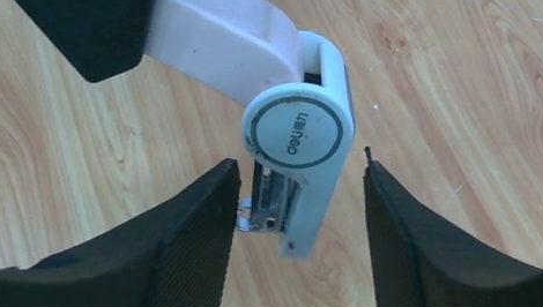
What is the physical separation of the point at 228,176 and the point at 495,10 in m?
0.320

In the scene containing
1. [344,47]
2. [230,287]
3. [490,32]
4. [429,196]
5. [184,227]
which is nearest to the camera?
[184,227]

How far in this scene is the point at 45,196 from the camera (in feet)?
0.865

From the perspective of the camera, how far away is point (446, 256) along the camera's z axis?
0.253 ft

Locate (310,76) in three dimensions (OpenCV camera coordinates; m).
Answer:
(0.009, -0.018, 0.112)

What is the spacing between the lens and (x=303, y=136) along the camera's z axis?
113 millimetres

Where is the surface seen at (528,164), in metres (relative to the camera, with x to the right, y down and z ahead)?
(0.172, 0.008, 0.319)

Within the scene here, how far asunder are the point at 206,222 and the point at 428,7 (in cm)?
30.3

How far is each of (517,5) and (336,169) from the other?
337mm

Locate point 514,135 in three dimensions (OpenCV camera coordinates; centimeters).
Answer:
(16.7, -1.2, 32.5)

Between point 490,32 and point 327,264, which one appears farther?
point 490,32

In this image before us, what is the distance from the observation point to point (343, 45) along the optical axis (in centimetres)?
33.0

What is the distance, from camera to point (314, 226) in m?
0.136

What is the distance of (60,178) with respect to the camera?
0.879 ft

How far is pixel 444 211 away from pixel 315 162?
203mm

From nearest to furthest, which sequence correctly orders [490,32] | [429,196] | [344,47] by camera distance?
[429,196] < [344,47] < [490,32]

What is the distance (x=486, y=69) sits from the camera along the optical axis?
34.3cm

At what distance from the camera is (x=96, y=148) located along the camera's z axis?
27.7 centimetres

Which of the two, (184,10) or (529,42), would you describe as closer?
(184,10)

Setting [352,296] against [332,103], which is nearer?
[332,103]

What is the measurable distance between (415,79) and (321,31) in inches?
2.82

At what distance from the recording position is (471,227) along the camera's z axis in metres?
0.295

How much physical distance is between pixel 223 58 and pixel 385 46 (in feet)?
0.834
